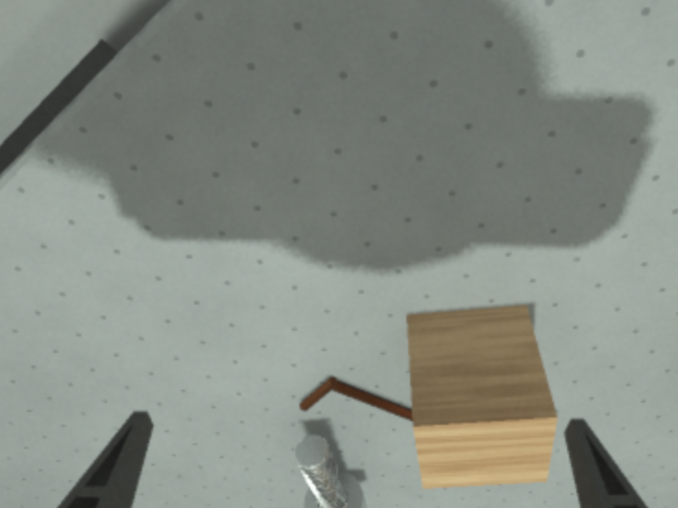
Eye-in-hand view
### Estimate how far from the lens the spot at (244,444) is. In mm, please. Just the number.
284

### Can you tell how far the cube at (479,398) is from the camera (mm)? Just the number.
179

### Need to know the nearer one: the spot at (564,362) or the bolt at (329,492).
spot at (564,362)

### 2000 mm: is the spot at (10,96) farther than that from the camera?
Nope.

### Depth of the hex key at (357,396) from the viewer (mm)? Just the number.
242

### What's the distance between the bolt at (329,492) and the hex key at (357,396) (mm)? Just the number.
58

### Determine the distance from the spot at (564,362) to the cube at (479,398). In mm, please. Just the number.
67

### Looking at this photo, is the spot at (394,254) or the spot at (623,87) farther from where the picture was taken?
spot at (394,254)

